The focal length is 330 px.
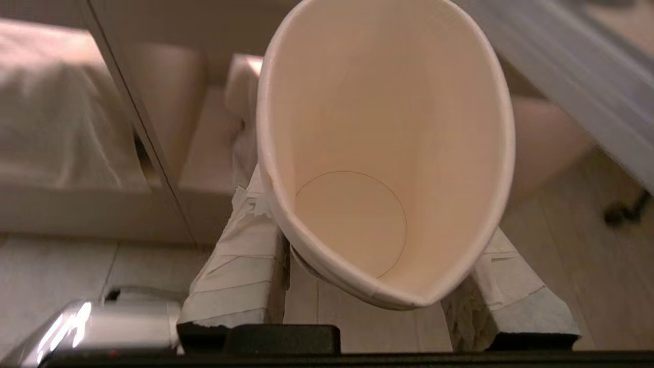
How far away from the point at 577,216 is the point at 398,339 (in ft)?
3.37

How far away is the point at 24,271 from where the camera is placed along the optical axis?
0.99 metres

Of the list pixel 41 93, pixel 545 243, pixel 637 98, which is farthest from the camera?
pixel 545 243

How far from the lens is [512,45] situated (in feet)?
1.09

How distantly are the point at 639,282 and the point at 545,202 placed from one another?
468 millimetres

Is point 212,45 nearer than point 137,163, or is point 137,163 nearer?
point 212,45

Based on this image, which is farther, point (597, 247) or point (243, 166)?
point (597, 247)

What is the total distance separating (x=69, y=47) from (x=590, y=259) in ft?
6.10

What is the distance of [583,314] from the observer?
1.25m

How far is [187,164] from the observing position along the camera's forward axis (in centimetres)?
80.7

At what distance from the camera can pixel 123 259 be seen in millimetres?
1052

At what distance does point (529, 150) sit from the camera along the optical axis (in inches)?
31.77

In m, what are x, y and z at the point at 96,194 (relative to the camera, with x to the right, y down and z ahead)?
(-0.558, 0.026, 0.791)

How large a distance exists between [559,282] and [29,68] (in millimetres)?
1745

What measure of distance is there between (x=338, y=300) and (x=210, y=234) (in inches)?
18.30

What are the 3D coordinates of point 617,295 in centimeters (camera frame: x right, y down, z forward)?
(115.6, 44.7, 131.6)

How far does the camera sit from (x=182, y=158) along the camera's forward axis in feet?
2.54

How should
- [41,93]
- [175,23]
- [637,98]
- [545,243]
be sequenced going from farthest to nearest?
[545,243] > [41,93] > [175,23] > [637,98]

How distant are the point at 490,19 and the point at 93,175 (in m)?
0.81

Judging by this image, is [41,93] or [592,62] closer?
[592,62]

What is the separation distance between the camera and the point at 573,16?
11.77 inches

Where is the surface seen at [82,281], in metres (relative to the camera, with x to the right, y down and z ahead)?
(-0.753, 0.299, 1.003)

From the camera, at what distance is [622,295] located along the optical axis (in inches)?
51.95
